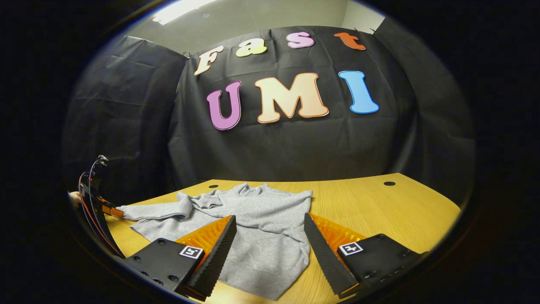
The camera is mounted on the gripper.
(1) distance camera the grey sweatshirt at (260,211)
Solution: 36.2cm
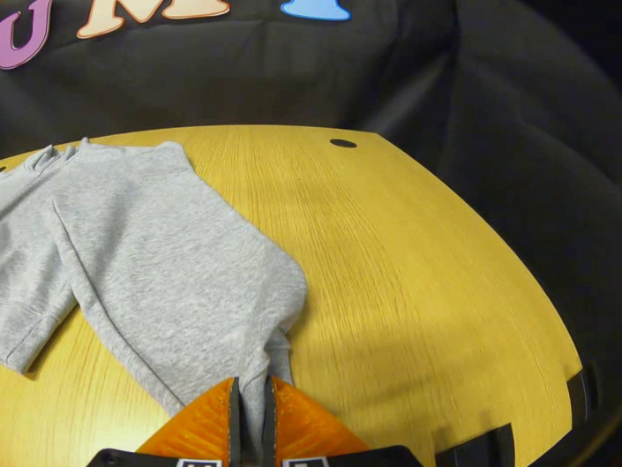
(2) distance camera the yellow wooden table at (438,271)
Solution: 26.8cm
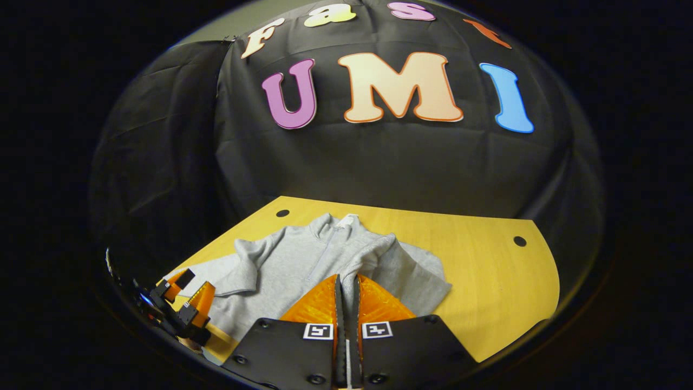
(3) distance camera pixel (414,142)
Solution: 48.5cm
